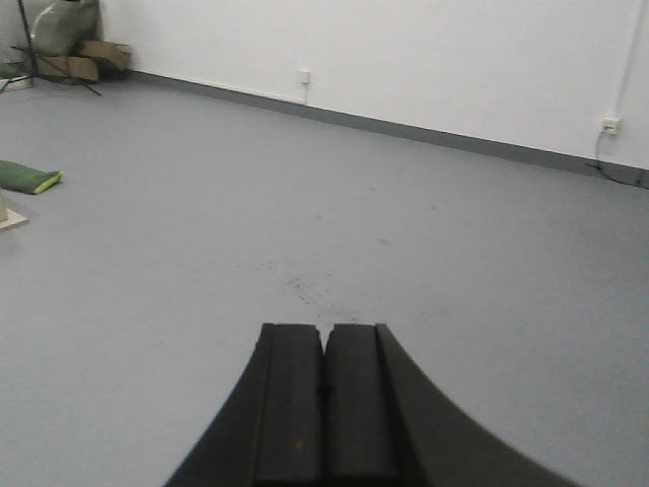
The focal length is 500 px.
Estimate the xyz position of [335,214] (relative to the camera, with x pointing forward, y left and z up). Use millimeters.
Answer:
(2235, -44, 50)

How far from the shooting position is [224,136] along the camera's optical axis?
327.9 centimetres

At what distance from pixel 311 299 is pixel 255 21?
274.5 cm

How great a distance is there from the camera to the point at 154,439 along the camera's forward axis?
118.8cm

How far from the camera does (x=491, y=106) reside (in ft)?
9.79

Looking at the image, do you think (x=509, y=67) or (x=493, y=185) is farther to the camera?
(x=509, y=67)

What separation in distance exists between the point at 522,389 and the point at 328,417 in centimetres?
138.0

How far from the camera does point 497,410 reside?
50.09 inches

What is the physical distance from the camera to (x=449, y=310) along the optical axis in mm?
1627

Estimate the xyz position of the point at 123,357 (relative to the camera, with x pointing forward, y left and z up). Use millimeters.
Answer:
(1436, 573, -374)

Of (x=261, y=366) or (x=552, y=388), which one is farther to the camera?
(x=552, y=388)

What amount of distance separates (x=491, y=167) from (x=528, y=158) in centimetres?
29.1

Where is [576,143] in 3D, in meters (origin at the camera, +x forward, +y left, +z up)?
(2.816, -1.390, 0.456)

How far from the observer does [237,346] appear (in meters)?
1.47

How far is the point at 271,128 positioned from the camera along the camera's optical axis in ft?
11.21

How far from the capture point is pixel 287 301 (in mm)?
1662

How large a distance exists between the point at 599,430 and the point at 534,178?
1.63 metres

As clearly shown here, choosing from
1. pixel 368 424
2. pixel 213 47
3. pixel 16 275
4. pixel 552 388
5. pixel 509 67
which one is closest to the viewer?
pixel 368 424

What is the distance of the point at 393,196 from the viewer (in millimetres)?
2408

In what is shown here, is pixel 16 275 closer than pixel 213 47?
Yes

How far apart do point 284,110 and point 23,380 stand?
2884 mm

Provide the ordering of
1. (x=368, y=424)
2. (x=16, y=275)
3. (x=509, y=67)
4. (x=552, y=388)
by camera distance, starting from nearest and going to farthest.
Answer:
(x=368, y=424) < (x=552, y=388) < (x=16, y=275) < (x=509, y=67)

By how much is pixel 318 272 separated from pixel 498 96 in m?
1.77
